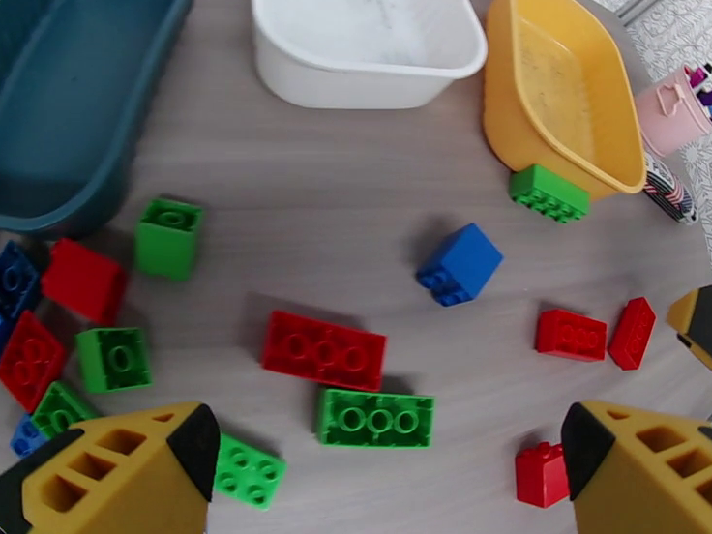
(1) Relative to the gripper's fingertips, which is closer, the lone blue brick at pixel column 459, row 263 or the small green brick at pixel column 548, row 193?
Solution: the lone blue brick
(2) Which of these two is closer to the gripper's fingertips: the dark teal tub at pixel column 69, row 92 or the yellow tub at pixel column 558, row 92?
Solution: the dark teal tub
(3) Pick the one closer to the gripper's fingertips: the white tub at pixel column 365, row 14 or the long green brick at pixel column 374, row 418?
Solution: the long green brick
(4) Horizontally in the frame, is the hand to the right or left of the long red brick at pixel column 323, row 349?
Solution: right
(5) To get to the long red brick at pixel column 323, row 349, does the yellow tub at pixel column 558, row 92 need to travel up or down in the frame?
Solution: down
